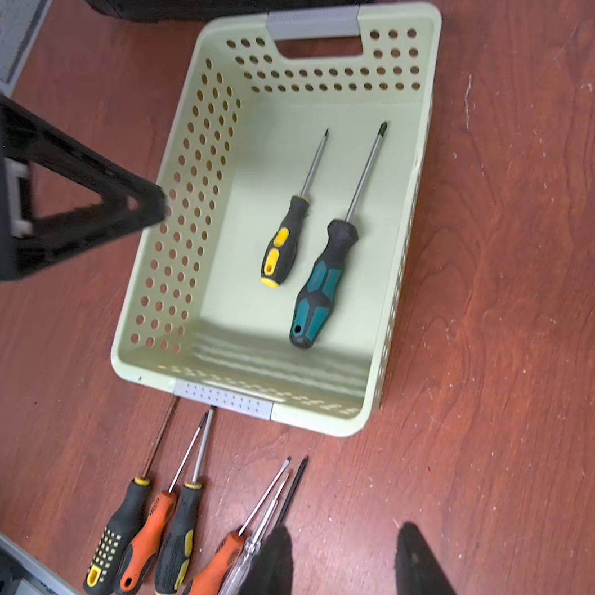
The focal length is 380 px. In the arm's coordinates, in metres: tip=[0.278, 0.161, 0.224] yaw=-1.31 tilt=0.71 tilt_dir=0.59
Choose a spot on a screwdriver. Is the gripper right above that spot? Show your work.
Screwdriver: at (314, 303)
Spot straight below the gripper: (417, 453)
Gap right in the picture ~ -0.077 m
Gap up in the picture ~ 0.114 m
Picture right, in the arm's axes = (cos(yaw), sin(yaw)) = (cos(-1.31), sin(-1.31)) = (0.258, -0.966)
Picture up, in the arm's axes = (-sin(yaw), cos(yaw)) = (0.966, 0.258)
Move = gap right * picture right + gap up * picture up = -0.077 * (0.258, -0.966) + 0.114 * (0.966, 0.258) = (0.090, 0.104) m
New position = tip + move = (0.278, 0.161) + (0.090, 0.104) = (0.368, 0.265) m
Length of the move = sqrt(0.090**2 + 0.104**2) = 0.138 m
Lined up (within 0.02 m)? 0.138 >= 0.02, so no
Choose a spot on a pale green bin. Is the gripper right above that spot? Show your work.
Pale green bin: at (202, 343)
Spot straight below the gripper: (417, 453)
Gap right in the picture ~ -0.201 m
Gap up in the picture ~ 0.092 m
Picture right, in the arm's axes = (cos(yaw), sin(yaw)) = (cos(-1.31), sin(-1.31)) = (0.258, -0.966)
Picture up, in the arm's axes = (-sin(yaw), cos(yaw)) = (0.966, 0.258)
Move = gap right * picture right + gap up * picture up = -0.201 * (0.258, -0.966) + 0.092 * (0.966, 0.258) = (0.037, 0.218) m
New position = tip + move = (0.278, 0.161) + (0.037, 0.218) = (0.315, 0.379) m
Length of the move = sqrt(0.037**2 + 0.218**2) = 0.221 m
Lined up (within 0.02 m)? 0.221 >= 0.02, so no
